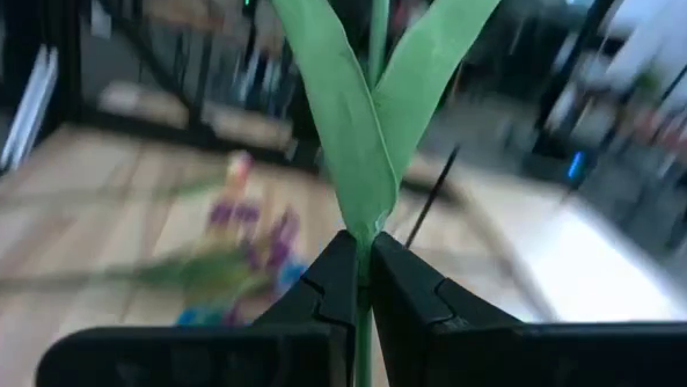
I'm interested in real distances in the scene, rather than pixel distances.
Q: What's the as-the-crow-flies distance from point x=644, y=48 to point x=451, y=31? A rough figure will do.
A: About 4.3 metres
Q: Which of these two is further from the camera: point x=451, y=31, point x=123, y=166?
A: Point x=123, y=166
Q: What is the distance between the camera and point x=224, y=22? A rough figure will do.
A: About 1.4 metres
